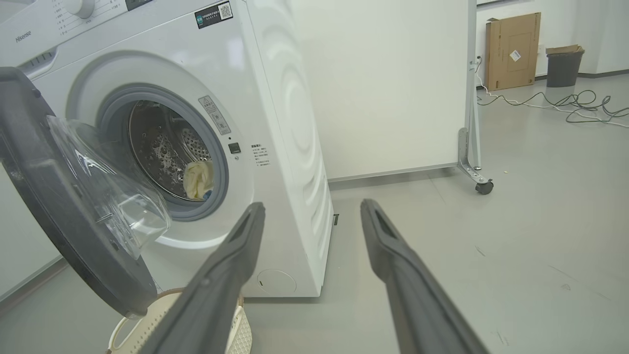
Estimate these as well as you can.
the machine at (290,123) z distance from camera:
55.4 centimeters
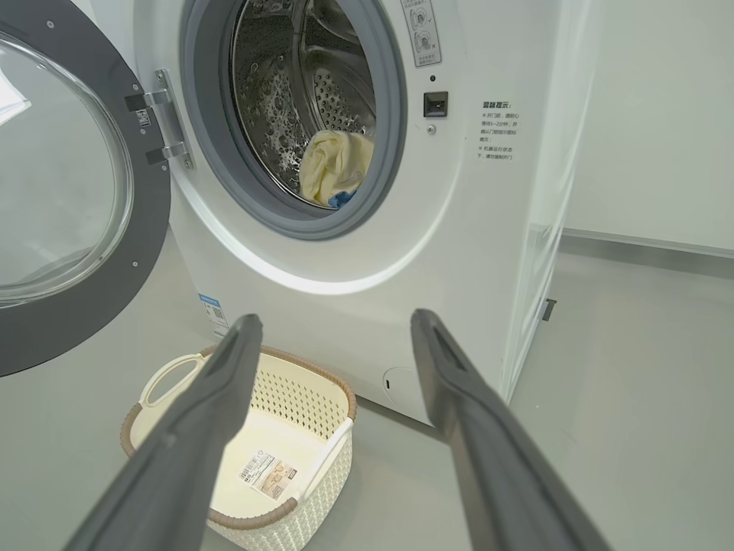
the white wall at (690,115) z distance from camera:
73.9 centimeters
